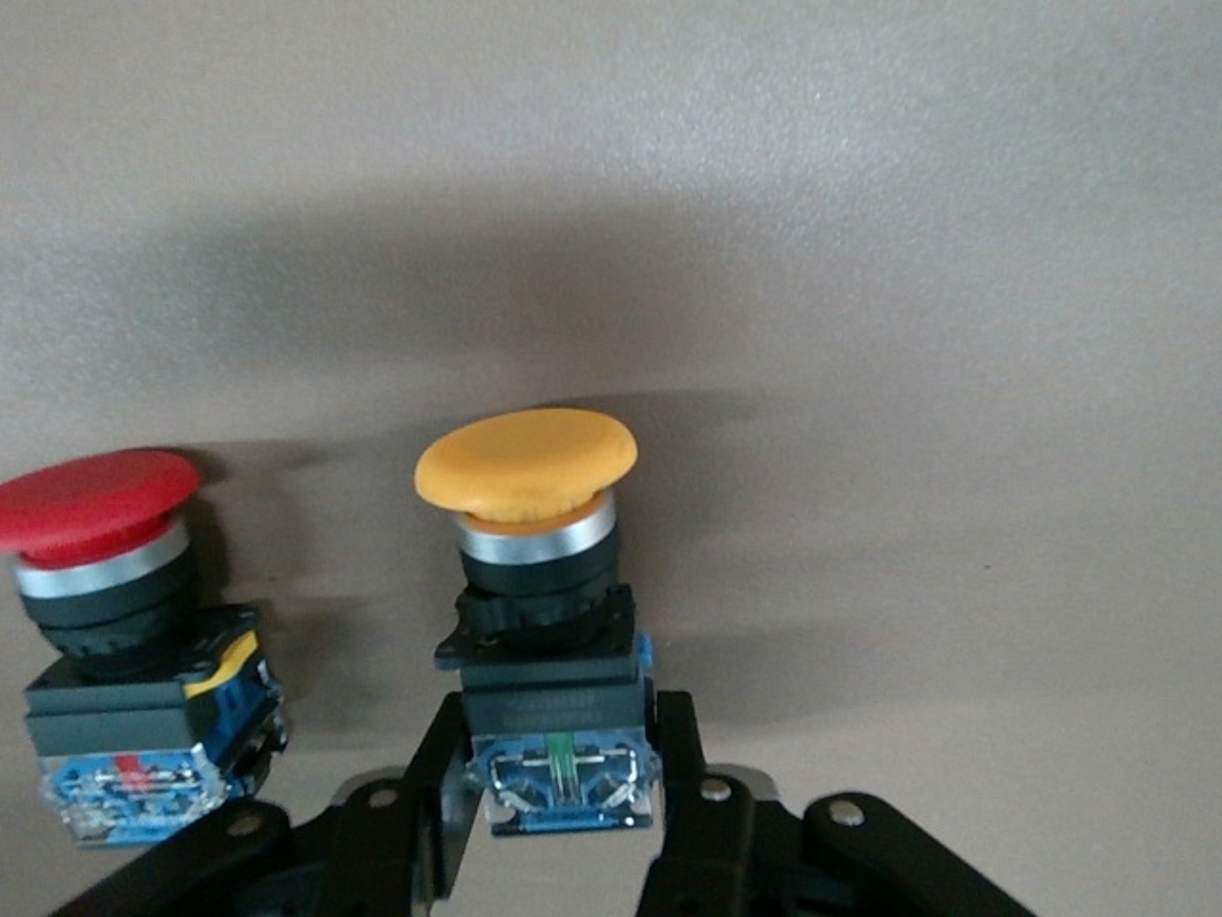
Question: Depth to the red button near 83,511, please.
Answer: Around 133 mm.

Question: How far does the yellow button near 524,467 lie from the point of view of this shot?
Answer: Around 130 mm.

Question: What is the longest measurement of the yellow button near 524,467?
Answer: Around 40 mm.

